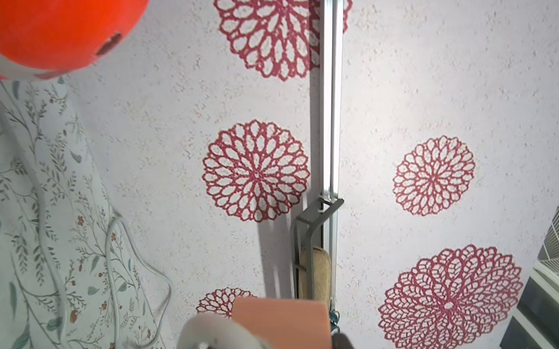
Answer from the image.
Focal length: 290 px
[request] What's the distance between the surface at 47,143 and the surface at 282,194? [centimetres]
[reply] 37.4 centimetres
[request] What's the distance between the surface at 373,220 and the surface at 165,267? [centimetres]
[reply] 46.7 centimetres
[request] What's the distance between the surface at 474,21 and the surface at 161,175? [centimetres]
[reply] 59.4 centimetres
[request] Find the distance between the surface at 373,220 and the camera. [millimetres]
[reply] 621 millimetres
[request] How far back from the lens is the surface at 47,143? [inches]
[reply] 15.3 inches
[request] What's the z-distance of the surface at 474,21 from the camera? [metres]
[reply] 0.465 metres
